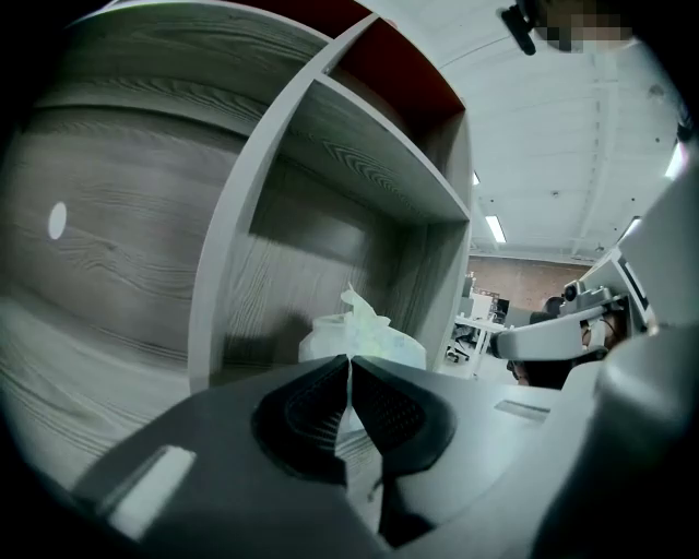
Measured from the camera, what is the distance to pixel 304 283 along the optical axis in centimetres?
22.2

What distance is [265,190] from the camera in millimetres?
177

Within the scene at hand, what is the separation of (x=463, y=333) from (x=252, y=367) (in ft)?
9.709

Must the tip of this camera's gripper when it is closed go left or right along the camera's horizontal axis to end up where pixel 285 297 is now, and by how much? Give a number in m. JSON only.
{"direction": "left", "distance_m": 0.092}

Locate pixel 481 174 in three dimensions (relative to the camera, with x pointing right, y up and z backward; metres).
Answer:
(2.021, 1.563, -1.882)

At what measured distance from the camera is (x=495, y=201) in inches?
89.55

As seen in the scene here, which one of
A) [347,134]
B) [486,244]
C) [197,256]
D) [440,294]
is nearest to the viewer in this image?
[347,134]

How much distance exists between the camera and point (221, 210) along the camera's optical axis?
0.213 ft

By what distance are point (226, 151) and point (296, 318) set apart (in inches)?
9.30

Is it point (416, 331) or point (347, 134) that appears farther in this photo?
point (416, 331)

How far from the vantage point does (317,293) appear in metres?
0.234

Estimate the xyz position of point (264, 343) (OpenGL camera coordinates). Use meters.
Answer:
(-0.113, -0.091, -0.198)

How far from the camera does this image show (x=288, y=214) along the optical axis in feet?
0.653

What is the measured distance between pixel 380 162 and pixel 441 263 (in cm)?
16.8

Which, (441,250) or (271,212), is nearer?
(271,212)

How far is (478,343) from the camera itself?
5.238 ft

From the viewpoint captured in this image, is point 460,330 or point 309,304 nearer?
point 309,304

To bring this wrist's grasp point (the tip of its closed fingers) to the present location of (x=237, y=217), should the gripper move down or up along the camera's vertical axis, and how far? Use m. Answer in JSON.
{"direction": "up", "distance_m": 0.082}

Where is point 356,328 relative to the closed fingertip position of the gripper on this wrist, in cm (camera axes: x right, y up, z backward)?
(-0.3, 1.7, -0.1)

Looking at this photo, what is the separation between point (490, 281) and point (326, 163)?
5.113 m

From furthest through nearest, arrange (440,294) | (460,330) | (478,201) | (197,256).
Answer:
(478,201)
(460,330)
(440,294)
(197,256)

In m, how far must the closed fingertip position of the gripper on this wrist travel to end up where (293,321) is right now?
0.138

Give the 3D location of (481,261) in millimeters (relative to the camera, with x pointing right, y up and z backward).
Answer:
(3680, 402, -3876)

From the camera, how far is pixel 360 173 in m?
0.178

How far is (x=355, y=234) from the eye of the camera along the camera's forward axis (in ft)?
0.846

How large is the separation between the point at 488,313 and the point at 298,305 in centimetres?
225.9

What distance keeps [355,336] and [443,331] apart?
167mm
